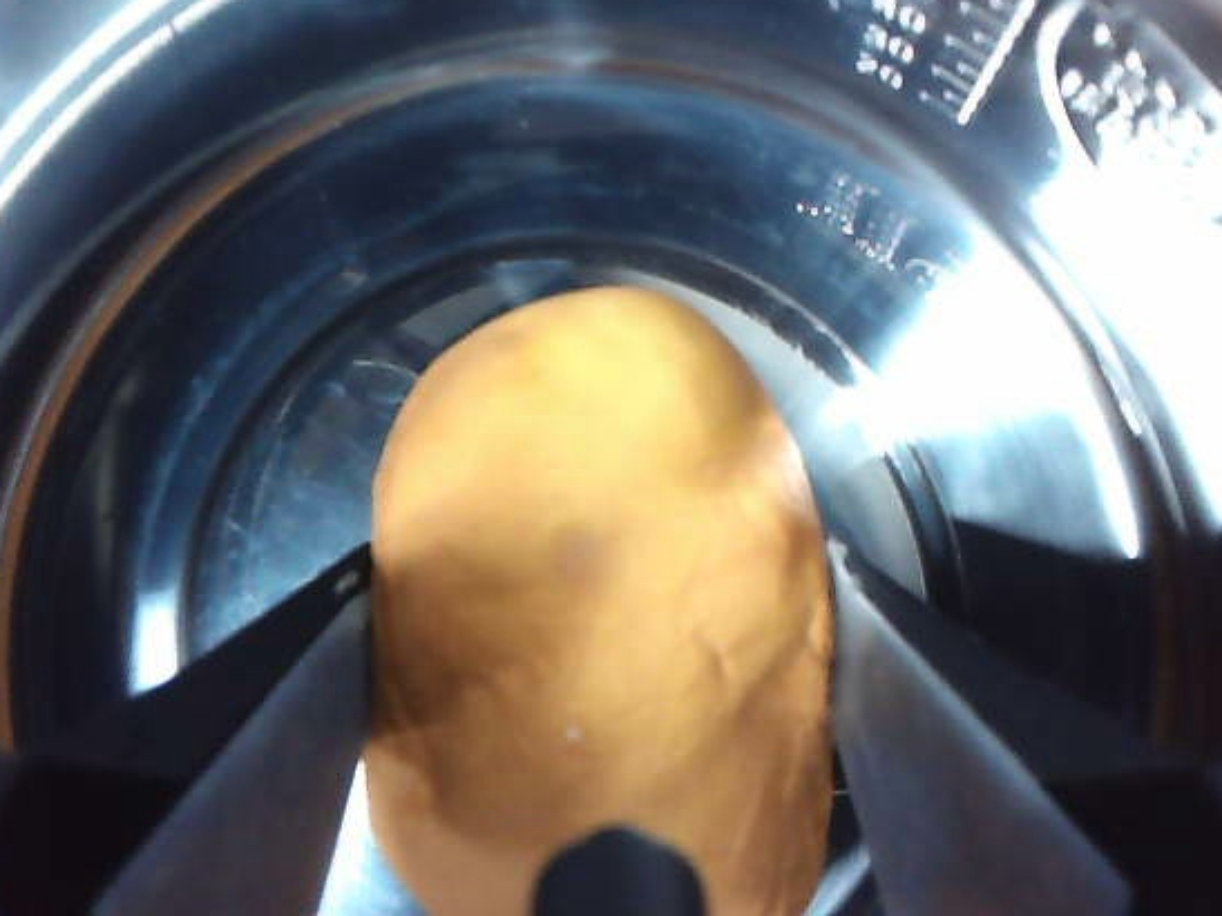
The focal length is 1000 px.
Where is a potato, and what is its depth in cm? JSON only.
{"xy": [602, 619], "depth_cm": 10.4}
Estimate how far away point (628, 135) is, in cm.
14.0
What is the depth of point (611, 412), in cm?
11.1
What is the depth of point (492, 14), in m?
0.13
